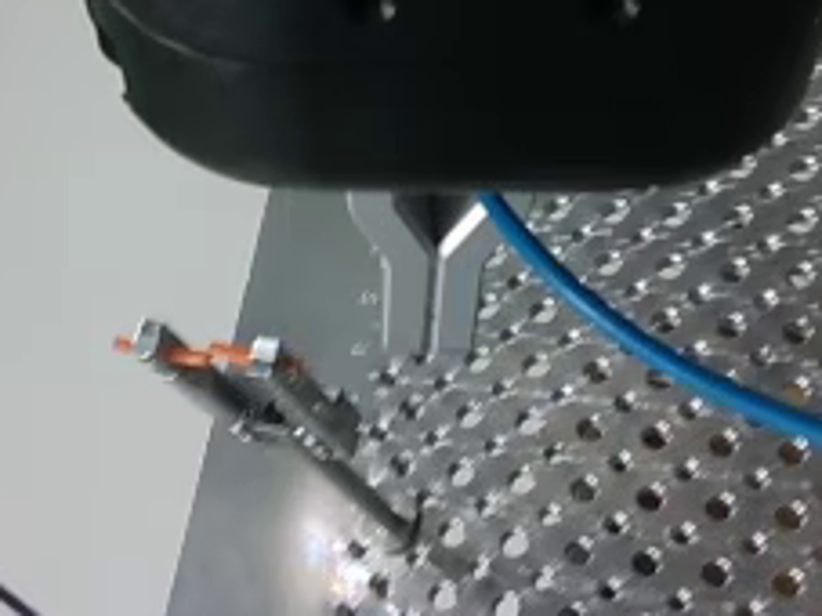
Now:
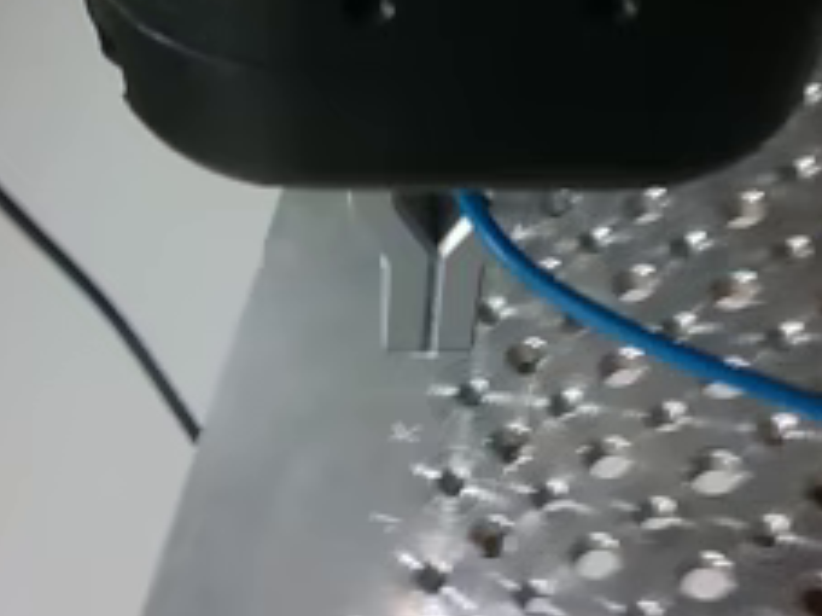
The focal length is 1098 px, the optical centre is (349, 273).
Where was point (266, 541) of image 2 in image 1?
out of view
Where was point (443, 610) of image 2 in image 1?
out of view
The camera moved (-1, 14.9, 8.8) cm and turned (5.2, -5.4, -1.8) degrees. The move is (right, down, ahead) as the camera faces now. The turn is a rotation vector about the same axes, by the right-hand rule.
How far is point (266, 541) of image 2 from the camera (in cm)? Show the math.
Match in image 1: out of view, so can't triangulate
Depth by eye ~ 23.4 cm
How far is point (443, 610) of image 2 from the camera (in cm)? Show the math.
Match in image 1: out of view, so can't triangulate
Depth by eye ~ 21.5 cm
